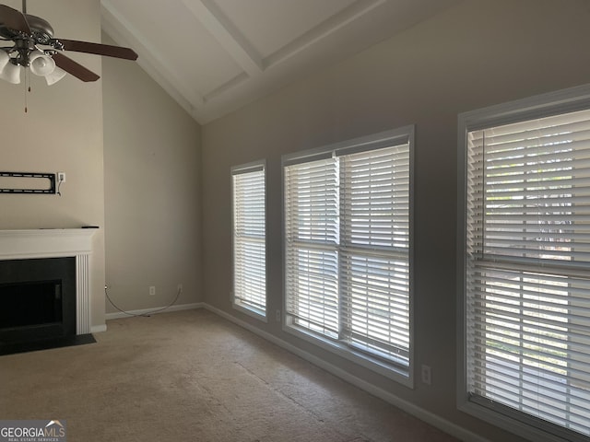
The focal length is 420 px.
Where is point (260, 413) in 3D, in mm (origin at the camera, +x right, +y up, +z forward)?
(-234, -1307, 2859)

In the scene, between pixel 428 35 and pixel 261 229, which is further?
pixel 261 229

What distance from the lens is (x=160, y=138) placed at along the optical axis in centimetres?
578

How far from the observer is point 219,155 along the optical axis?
5.52 m

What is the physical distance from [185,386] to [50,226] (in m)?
2.46

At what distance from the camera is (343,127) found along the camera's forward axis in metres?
3.36

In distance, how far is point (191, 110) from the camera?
585 centimetres

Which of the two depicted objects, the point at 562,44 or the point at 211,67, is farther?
the point at 211,67

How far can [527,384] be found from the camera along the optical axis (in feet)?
7.23

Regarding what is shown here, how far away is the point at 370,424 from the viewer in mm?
2695

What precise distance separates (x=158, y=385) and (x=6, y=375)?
1358mm

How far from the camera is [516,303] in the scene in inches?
89.2

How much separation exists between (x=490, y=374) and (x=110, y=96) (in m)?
5.23

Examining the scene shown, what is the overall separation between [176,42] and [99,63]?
2.93 feet

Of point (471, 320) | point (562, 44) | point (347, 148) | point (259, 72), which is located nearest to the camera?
point (562, 44)

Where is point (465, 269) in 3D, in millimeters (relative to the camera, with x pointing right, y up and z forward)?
(990, -282, 2459)

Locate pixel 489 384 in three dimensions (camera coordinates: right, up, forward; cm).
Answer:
(109, -92, 237)

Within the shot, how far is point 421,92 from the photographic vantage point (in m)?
2.72

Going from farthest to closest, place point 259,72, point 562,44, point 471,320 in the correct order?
point 259,72 → point 471,320 → point 562,44

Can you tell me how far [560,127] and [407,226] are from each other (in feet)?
3.60

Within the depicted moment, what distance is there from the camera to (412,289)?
2.80 m

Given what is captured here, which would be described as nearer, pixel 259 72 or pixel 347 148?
pixel 347 148

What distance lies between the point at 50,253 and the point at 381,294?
3.46m
